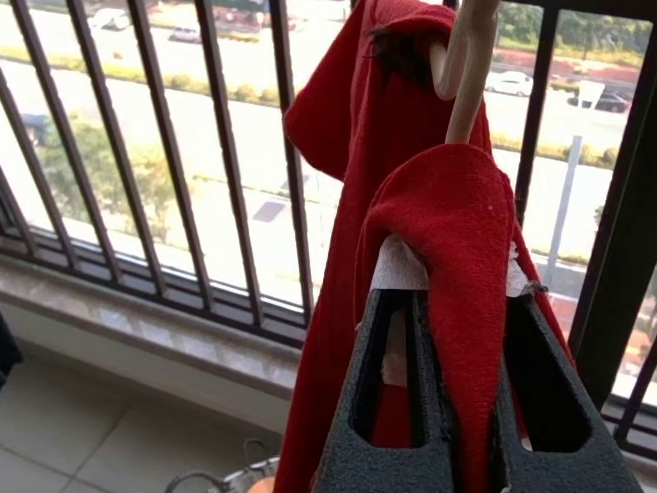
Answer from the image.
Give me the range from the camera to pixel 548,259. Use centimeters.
103.1 centimeters
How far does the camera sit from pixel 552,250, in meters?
1.022 meters
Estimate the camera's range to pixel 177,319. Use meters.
1.534 meters
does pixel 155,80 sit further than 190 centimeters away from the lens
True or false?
false
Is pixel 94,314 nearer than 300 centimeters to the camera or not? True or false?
true
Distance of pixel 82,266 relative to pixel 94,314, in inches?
5.8 inches
